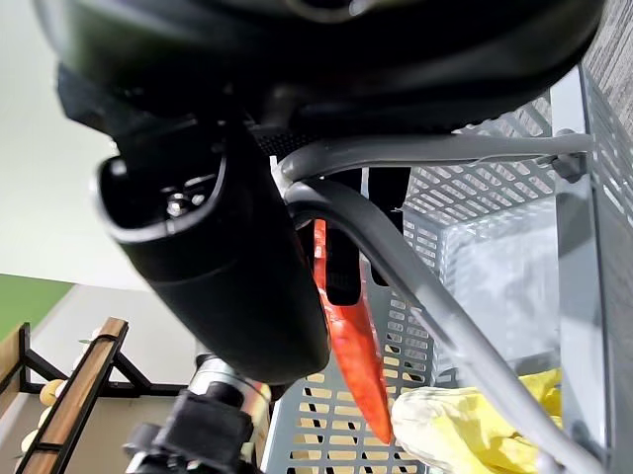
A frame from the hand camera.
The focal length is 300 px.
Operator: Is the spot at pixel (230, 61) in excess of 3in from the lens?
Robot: no
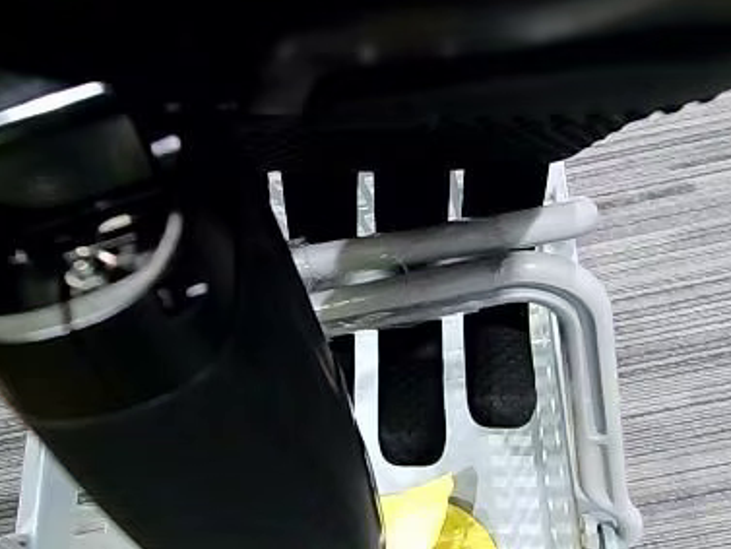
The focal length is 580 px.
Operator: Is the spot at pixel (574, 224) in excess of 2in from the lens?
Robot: yes
